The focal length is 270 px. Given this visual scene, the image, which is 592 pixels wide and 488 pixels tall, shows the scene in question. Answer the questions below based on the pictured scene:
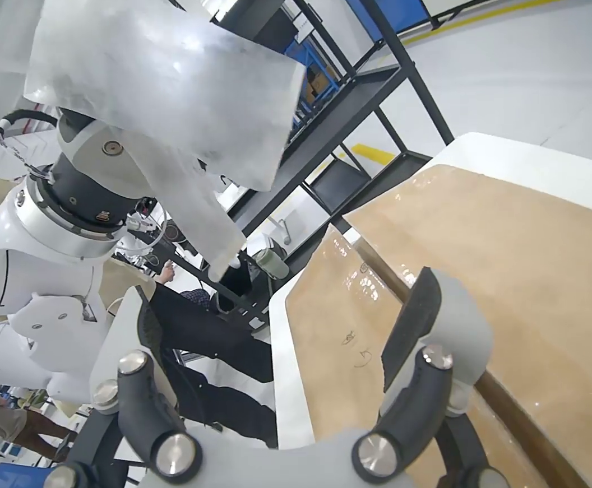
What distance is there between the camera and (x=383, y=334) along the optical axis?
0.671 ft

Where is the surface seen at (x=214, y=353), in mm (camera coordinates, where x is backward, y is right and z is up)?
(-888, -278, -378)

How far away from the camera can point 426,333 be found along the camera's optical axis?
0.079m

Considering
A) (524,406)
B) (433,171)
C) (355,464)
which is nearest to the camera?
(355,464)

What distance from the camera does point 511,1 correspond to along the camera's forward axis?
6.924 ft

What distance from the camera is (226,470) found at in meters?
0.060

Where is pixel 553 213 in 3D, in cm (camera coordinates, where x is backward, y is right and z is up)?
(-18.7, 17.8, 2.1)

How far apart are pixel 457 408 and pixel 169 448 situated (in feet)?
0.255

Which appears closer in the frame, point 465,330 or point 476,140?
point 465,330

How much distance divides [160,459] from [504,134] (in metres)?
1.694

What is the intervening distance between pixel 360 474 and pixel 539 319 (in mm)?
150

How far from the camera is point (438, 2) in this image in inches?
102.51

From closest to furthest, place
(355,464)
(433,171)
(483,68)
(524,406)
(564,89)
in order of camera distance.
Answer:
(355,464) < (524,406) < (433,171) < (564,89) < (483,68)

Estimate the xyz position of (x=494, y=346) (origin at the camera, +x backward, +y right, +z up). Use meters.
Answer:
(-0.151, 0.111, -0.059)

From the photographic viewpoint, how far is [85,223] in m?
0.194

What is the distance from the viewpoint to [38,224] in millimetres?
179

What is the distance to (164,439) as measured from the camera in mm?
63

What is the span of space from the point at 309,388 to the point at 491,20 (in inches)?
121.54

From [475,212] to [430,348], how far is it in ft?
0.664

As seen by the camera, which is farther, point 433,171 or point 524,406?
point 433,171

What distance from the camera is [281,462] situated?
61 mm

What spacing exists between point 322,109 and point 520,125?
1002 mm

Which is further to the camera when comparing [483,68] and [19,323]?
[483,68]
